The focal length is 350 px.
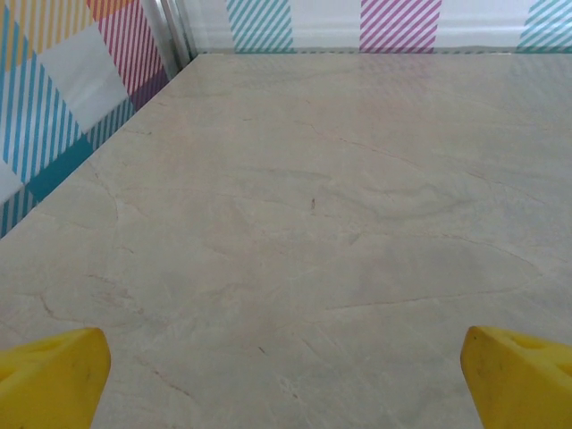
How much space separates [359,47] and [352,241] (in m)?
0.325

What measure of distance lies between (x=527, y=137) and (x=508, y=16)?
0.193m

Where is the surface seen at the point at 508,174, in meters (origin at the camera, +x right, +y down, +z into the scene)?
(0.160, -0.029, 0.244)

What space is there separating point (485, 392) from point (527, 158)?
229mm

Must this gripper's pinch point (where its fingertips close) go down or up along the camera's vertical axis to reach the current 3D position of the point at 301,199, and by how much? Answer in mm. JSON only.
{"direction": "up", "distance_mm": 47}

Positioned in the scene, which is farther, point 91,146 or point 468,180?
point 91,146

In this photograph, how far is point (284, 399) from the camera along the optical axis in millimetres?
160

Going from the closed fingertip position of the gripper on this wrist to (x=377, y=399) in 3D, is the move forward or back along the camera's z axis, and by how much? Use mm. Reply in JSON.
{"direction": "forward", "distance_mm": 62}

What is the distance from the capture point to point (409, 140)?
11.21 inches

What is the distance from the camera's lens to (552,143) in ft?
0.859

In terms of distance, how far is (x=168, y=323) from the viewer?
195mm

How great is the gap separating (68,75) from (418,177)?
1.174 ft

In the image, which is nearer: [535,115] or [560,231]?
[560,231]

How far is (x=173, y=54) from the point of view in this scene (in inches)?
19.77

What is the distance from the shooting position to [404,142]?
284mm

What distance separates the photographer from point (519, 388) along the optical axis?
0.239ft

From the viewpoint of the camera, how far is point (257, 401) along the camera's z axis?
0.160m

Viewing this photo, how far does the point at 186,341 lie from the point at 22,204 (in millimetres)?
257

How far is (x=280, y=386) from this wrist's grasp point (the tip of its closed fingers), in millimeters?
84

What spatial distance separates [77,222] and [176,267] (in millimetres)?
101

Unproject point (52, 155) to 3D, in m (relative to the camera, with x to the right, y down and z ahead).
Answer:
(-0.234, -0.062, 0.355)

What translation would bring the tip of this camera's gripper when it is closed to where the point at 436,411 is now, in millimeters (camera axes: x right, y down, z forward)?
(66, 49, 56)

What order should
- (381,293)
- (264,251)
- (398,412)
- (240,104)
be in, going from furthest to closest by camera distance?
(240,104), (264,251), (381,293), (398,412)

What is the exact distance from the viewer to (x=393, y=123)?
0.305 m

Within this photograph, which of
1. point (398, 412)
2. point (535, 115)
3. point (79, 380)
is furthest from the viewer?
point (535, 115)

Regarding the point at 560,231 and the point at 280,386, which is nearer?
the point at 280,386

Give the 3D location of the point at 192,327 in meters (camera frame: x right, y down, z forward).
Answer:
(-0.048, 0.061, 0.191)
